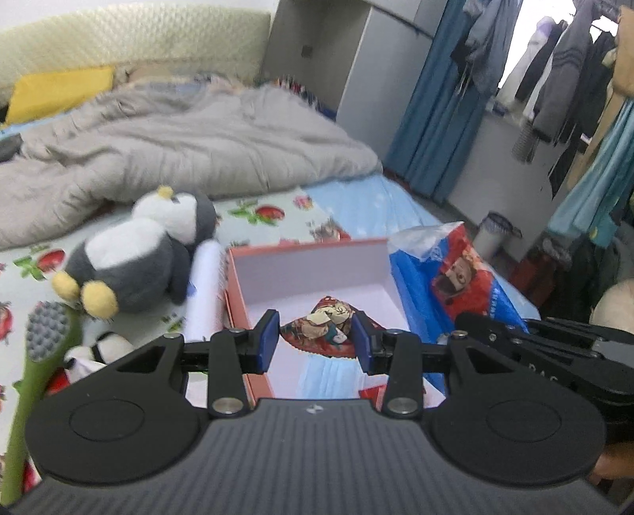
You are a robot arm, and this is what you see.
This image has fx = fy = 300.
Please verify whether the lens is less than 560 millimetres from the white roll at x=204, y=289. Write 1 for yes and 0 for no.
1
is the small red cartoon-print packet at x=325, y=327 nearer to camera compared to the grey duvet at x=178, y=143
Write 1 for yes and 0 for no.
1
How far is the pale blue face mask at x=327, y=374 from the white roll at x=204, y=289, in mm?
Around 216 millimetres, point to point.
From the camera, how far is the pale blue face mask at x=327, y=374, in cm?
Its depth is about 39.5 centimetres.
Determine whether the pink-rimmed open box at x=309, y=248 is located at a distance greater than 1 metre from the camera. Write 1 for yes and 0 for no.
0
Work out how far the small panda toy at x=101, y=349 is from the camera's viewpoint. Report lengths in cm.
28.3 centimetres.
